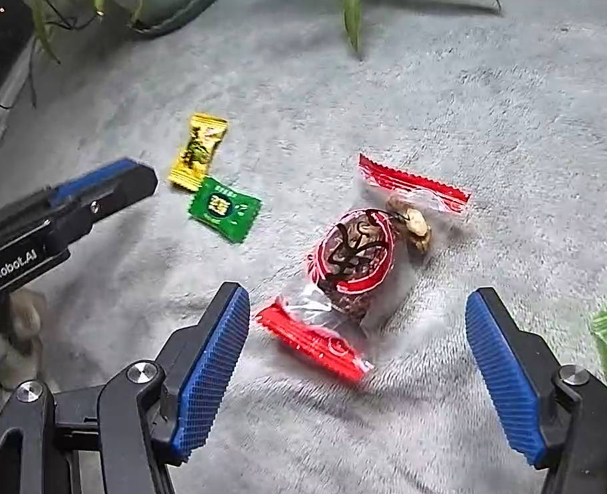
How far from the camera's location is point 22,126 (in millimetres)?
503

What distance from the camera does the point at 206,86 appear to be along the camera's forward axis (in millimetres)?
274

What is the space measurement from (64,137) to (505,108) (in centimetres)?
43.0

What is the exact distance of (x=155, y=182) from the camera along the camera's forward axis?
21.0cm

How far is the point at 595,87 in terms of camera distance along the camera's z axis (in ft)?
0.459

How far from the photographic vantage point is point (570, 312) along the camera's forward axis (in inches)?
5.06

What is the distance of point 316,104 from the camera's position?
217 mm

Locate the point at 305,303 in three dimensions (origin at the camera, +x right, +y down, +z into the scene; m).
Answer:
(0.001, 0.025, 0.179)

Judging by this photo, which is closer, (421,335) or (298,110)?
(421,335)

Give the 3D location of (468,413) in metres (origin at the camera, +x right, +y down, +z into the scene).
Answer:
(0.060, 0.066, 0.139)

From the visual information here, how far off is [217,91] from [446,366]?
0.225 m

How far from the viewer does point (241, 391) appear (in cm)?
19.1

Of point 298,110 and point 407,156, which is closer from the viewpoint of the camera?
point 407,156

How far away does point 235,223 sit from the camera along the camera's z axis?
0.711ft

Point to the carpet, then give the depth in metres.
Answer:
(552, 112), 0.149 metres

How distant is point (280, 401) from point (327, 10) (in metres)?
0.234

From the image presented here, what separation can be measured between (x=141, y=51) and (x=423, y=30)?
11.37 inches

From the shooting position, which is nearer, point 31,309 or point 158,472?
point 158,472
